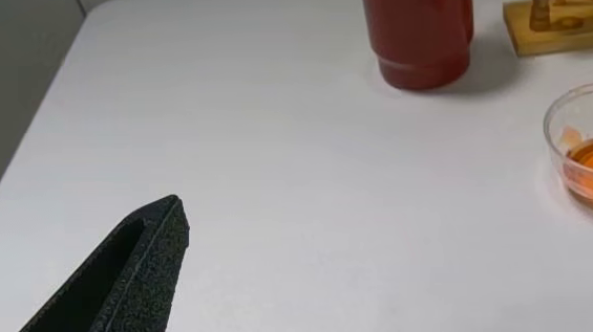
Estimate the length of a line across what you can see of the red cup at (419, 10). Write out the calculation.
Physical span: about 7.3 cm
Endpoints: (366, 12), (471, 10)
Span in the image = sqrt((471 - 366)^2 + (12 - 10)^2) = 105 px
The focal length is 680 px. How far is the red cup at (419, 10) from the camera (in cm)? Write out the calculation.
Depth = focal length * physical span / span in the image = 680 * 7.3 / 105 = 47.3 cm
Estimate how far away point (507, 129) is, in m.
0.45
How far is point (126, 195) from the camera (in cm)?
45.9
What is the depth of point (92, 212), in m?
0.45
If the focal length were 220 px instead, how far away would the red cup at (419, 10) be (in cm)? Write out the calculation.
Depth = focal length * physical span / span in the image = 220 * 7.3 / 105 = 15.3 cm
